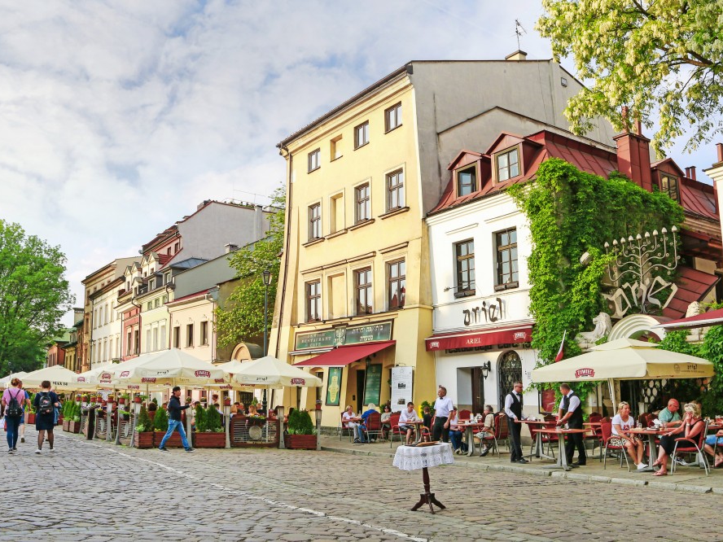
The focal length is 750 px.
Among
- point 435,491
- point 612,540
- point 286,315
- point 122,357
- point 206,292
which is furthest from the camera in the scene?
point 122,357

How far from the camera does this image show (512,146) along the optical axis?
23811 millimetres

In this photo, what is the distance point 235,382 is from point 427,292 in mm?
7369

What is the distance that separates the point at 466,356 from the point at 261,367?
21.6ft

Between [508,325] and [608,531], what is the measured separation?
575 inches

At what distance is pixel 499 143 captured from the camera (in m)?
24.5

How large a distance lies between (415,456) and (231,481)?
4572 millimetres

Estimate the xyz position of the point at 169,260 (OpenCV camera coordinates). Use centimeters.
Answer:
(-1305, -69, 5056)

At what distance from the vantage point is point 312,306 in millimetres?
31737

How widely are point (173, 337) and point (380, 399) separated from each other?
2307 centimetres

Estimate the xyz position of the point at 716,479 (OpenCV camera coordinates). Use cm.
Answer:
(594, 350, 1258)

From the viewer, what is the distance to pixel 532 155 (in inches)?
928

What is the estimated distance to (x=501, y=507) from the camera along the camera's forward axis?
975 centimetres

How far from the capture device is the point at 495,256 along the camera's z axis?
23.4m

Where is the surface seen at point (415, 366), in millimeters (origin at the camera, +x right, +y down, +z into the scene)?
(1805, 3191, 24906)

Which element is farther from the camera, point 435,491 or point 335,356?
point 335,356

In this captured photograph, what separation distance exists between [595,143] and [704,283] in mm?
9189

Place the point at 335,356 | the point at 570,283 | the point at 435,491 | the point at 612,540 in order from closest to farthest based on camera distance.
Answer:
1. the point at 612,540
2. the point at 435,491
3. the point at 570,283
4. the point at 335,356

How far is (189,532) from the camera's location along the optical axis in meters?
7.42

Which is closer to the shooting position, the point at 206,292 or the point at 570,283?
the point at 570,283

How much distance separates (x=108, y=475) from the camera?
505 inches

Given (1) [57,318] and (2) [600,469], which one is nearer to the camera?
(2) [600,469]

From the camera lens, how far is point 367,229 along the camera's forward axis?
1128 inches
